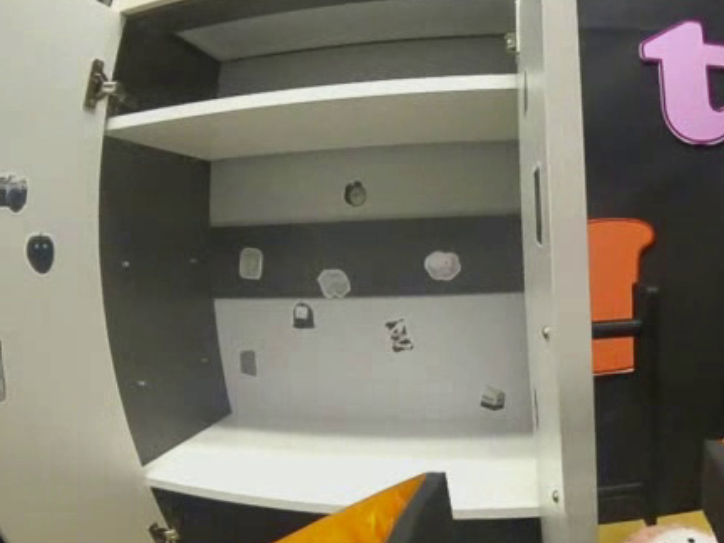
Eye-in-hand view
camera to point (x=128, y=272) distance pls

~26.1 cm

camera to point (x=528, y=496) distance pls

~20.3 cm

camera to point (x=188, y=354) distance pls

~31.3 cm

